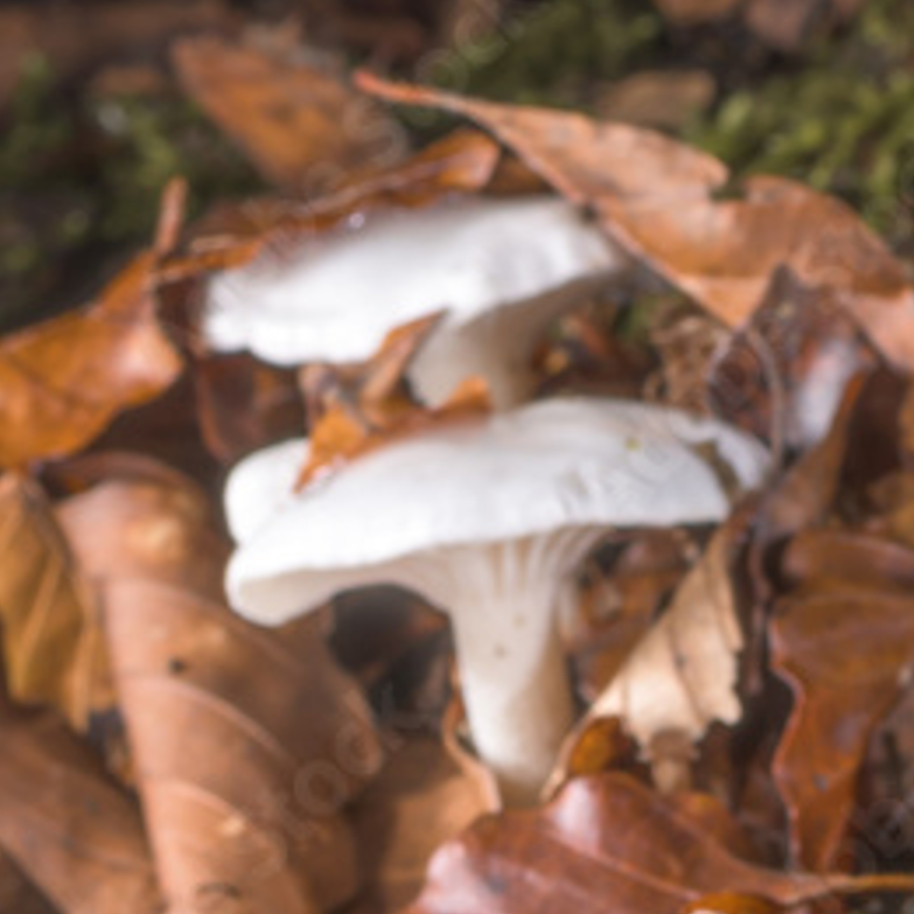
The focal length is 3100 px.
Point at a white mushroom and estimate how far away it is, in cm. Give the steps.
Position in the image: (485, 541)
Endpoints: (225, 583), (765, 471)
Span in the image = √((765 - 225)² + (583 - 471)²) = 551 px
Actual span ≈ 7.0 cm
Depth = focal length · actual span / span in the image = 3100 · 7.0 / 551 = 39.4 cm
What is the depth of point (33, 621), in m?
0.46
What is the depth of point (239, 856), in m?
0.43
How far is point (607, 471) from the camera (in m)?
0.39
